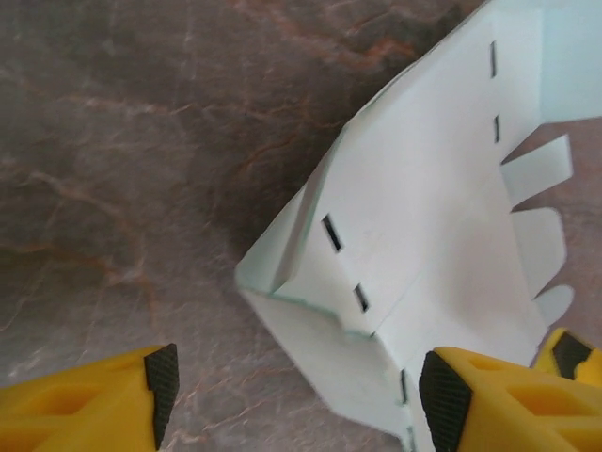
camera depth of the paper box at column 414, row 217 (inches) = 7.9
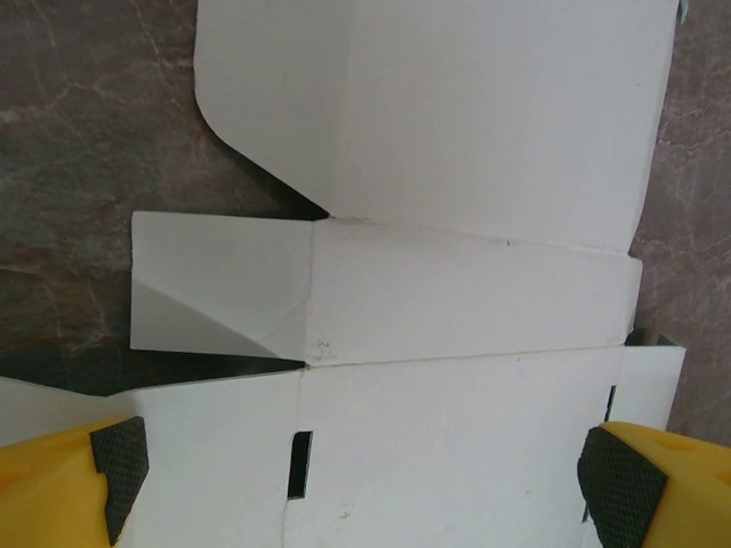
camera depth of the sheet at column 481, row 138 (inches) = 6.0
